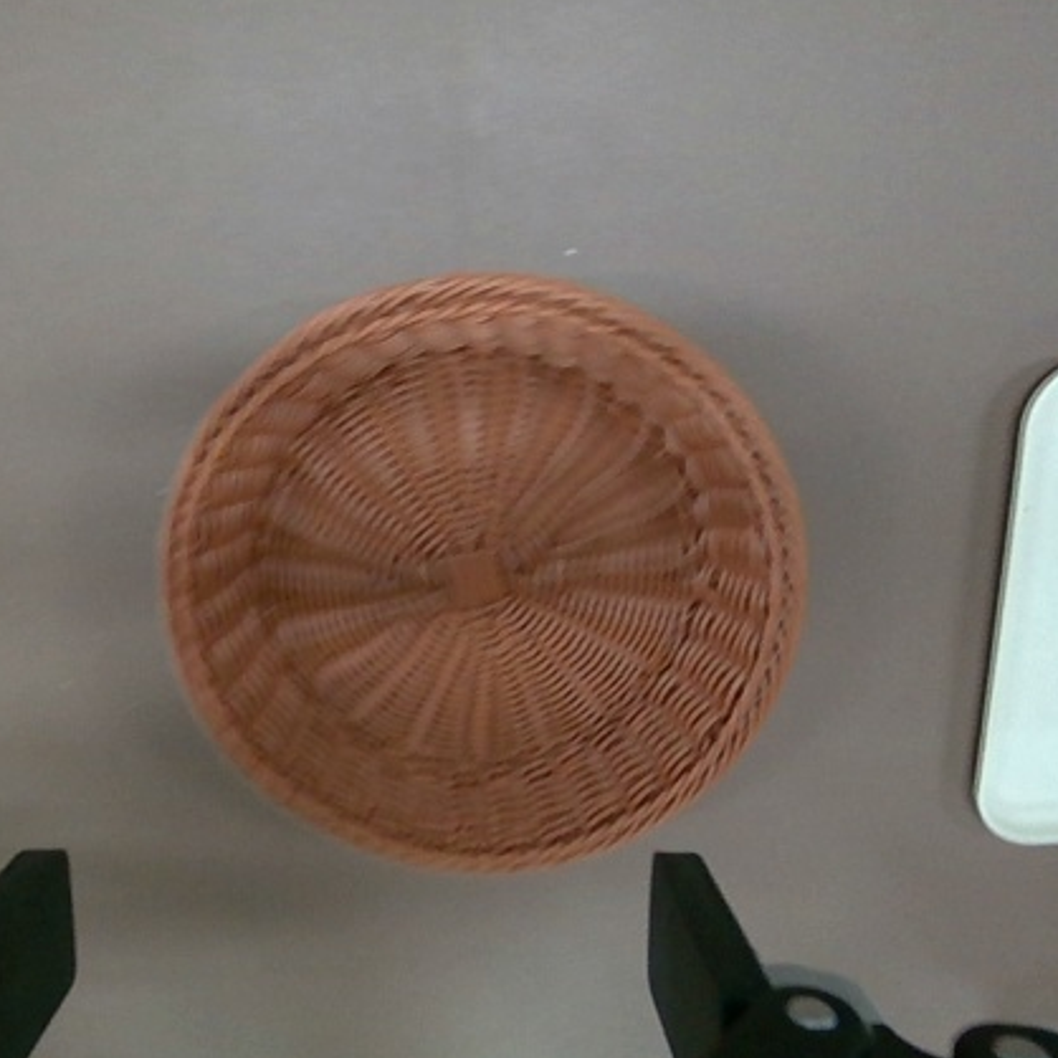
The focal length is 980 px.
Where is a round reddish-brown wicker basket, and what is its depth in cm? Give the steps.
Location: (482, 558)
Edge pixels: (163, 573), (803, 573)
Span in pixels = 803 - 163 = 640 px
True span: about 28.8 cm
Distance from the camera = focal length * true span / span in pixels = 980 * 28.8 / 640 = 44.1 cm
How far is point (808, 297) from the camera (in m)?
0.454
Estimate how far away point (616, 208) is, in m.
0.444
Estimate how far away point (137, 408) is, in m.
0.480
